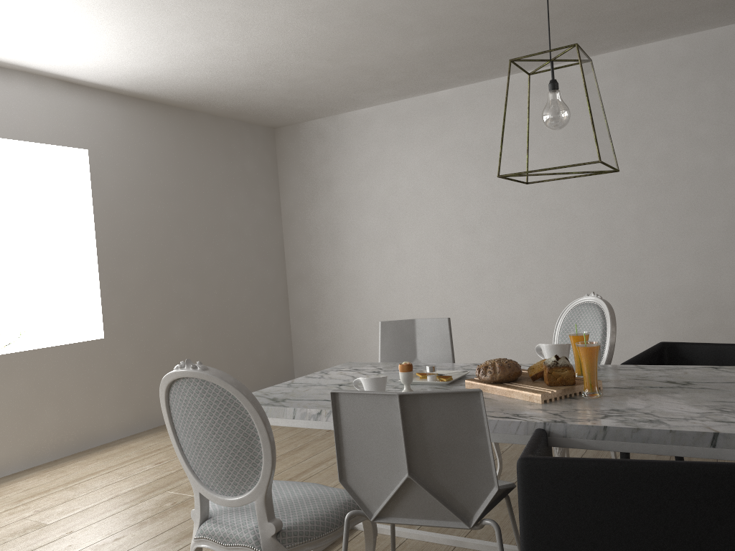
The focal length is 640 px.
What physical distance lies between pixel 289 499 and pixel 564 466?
2.68 feet

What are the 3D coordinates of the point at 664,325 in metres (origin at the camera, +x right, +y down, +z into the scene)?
(2.02, 0.34, 4.34)

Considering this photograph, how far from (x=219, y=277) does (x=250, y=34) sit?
2.20 m

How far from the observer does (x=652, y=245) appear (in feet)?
14.3

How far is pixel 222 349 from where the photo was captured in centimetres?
518

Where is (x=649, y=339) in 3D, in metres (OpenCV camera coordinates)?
(1.95, 0.44, 4.39)

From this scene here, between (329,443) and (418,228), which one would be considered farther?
(418,228)

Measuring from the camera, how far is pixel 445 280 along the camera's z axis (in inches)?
203

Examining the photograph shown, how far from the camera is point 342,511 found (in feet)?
5.71

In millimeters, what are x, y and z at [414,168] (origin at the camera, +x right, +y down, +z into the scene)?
(386, -882, 5232)

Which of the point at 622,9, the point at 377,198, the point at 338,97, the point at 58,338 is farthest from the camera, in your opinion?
the point at 377,198

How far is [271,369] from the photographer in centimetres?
570

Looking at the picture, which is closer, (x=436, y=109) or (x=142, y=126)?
(x=142, y=126)

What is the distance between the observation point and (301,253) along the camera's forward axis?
231 inches

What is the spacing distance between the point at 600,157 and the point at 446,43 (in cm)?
245

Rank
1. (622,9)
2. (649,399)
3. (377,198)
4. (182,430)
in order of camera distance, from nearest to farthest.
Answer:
(182,430) < (649,399) < (622,9) < (377,198)

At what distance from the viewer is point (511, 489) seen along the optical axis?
5.34ft

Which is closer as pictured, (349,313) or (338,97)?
(338,97)

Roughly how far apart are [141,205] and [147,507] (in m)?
2.36

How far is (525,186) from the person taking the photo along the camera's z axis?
4.78m

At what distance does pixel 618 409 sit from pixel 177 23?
9.39 ft

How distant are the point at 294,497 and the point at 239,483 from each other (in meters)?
0.23

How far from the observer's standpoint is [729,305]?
414 cm
